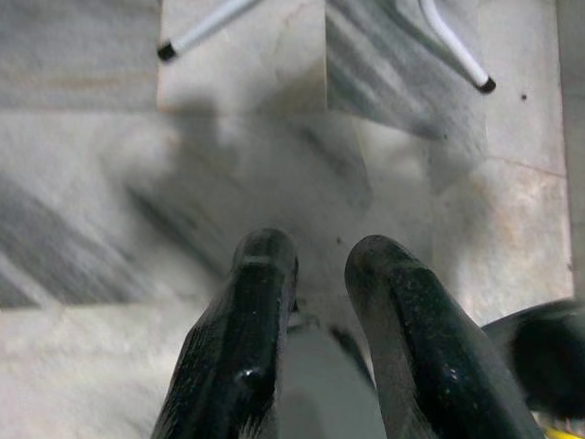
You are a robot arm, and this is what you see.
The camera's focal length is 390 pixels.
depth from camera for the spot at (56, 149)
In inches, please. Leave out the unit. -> 24.1
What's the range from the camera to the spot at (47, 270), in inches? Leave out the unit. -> 23.4
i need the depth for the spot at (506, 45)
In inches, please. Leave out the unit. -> 30.0
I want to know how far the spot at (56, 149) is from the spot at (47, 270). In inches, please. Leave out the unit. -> 7.5
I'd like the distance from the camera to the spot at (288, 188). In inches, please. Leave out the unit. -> 25.7
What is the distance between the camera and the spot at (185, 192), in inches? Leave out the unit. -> 24.8
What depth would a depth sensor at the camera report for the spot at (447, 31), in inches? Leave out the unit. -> 25.1
